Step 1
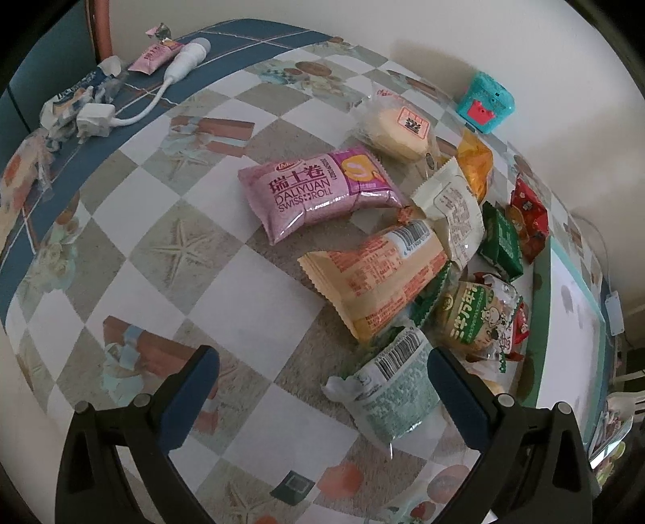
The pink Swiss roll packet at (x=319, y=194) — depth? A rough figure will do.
about 14 cm
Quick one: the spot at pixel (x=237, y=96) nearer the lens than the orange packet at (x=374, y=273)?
no
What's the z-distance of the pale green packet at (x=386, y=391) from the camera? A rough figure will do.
about 12 cm
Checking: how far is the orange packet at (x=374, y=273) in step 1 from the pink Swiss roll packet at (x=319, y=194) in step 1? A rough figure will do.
about 6 cm
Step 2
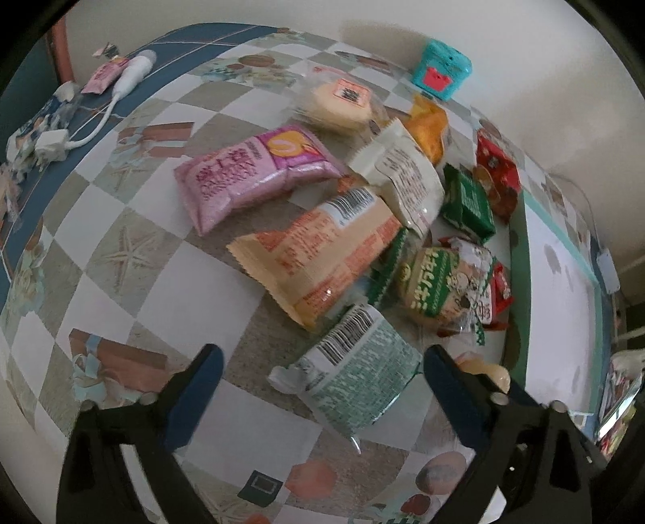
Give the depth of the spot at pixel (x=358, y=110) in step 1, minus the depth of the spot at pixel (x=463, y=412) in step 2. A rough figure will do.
11 cm
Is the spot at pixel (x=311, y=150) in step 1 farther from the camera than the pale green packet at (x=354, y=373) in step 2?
yes
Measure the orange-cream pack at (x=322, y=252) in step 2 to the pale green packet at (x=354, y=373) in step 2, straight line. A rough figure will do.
about 6 cm
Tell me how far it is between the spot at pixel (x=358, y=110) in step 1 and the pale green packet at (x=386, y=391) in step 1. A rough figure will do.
about 21 cm
